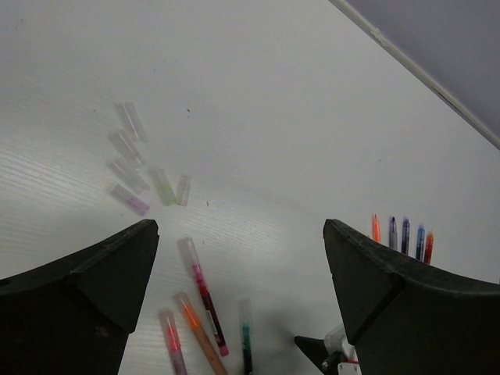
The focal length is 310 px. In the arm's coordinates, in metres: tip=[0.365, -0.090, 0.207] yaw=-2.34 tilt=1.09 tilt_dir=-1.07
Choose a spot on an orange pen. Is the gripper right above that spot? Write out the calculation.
Orange pen: at (191, 318)
Going straight down, the gripper lands at: (154, 227)
Error right in the image ≈ 0.042 m
Error up in the image ≈ -0.096 m
Image right, in the arm's axes = (cos(yaw), sin(yaw)) = (cos(-2.34), sin(-2.34)) = (-0.696, -0.718)
Image up, in the arm's axes = (-sin(yaw), cos(yaw)) = (0.718, -0.696)
Move = error right × image right + error up × image up = 0.042 × (-0.696, -0.718) + (-0.096) × (0.718, -0.696) = (-0.098, 0.037) m
Target = tip + move = (0.365, -0.090) + (-0.098, 0.037) = (0.267, -0.053) m
Distance to move = √((-0.098)² + 0.037²) = 0.105 m
Lined up (within 0.02 m)? 0.105 ≥ 0.02, so no
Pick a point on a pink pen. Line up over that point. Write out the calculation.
Pink pen: at (167, 322)
Going straight down, the gripper lands at: (154, 227)
Error right in the image ≈ 0.016 m
Error up in the image ≈ -0.097 m
Image right, in the arm's axes = (cos(yaw), sin(yaw)) = (cos(-2.34), sin(-2.34)) = (-0.696, -0.718)
Image up, in the arm's axes = (-sin(yaw), cos(yaw)) = (0.718, -0.696)
Move = error right × image right + error up × image up = 0.016 × (-0.696, -0.718) + (-0.097) × (0.718, -0.696) = (-0.081, 0.056) m
Target = tip + move = (0.365, -0.090) + (-0.081, 0.056) = (0.284, -0.034) m
Distance to move = √((-0.081)² + 0.056²) = 0.098 m
Lined up before moving (within 0.02 m)? 0.098 ≥ 0.02, so no
